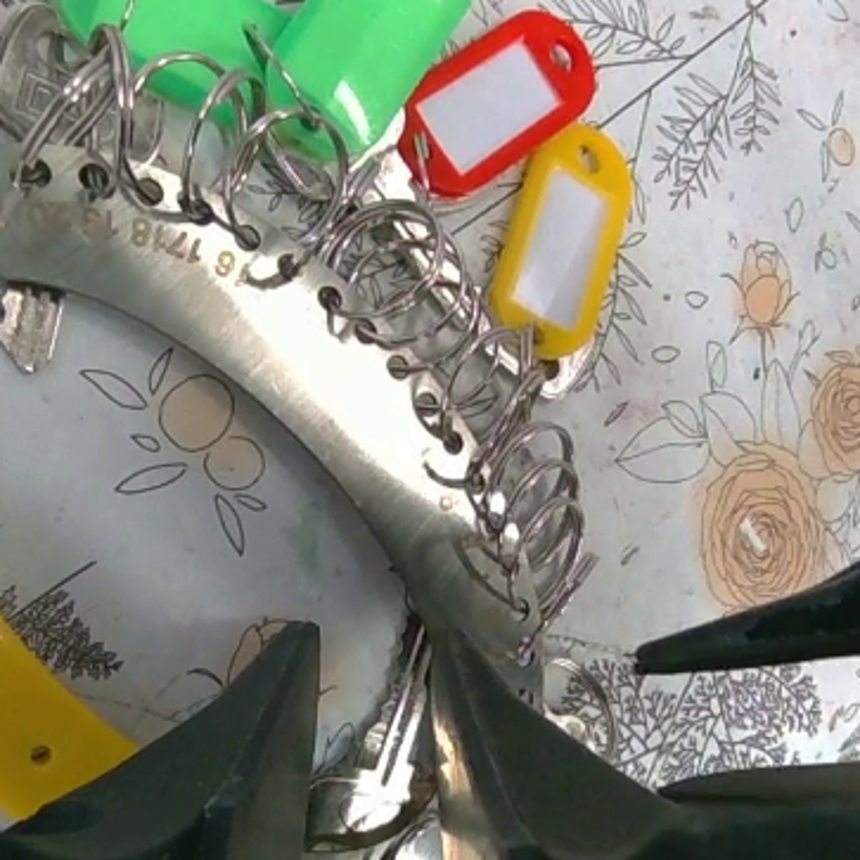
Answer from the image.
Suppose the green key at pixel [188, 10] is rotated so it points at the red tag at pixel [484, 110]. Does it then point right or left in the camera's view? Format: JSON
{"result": "right"}

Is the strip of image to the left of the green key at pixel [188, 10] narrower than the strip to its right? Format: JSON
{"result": "yes"}

